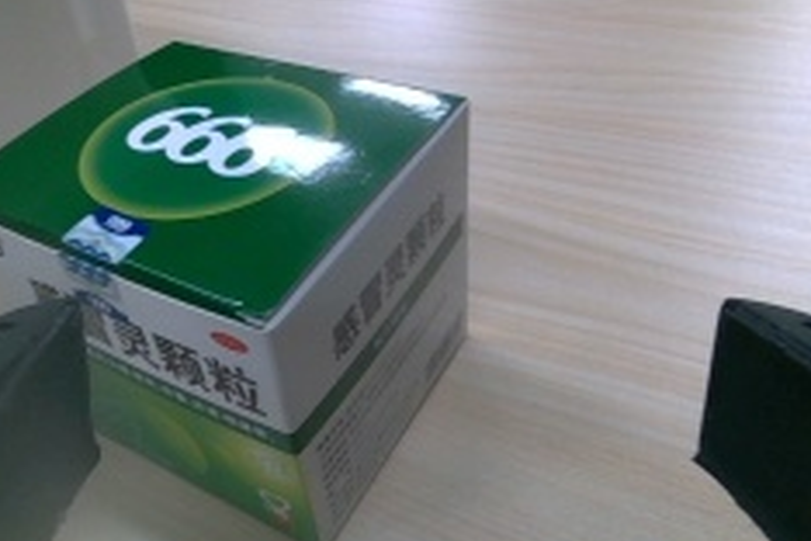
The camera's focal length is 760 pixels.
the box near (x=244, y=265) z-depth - 13 cm
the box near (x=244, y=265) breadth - 12 cm
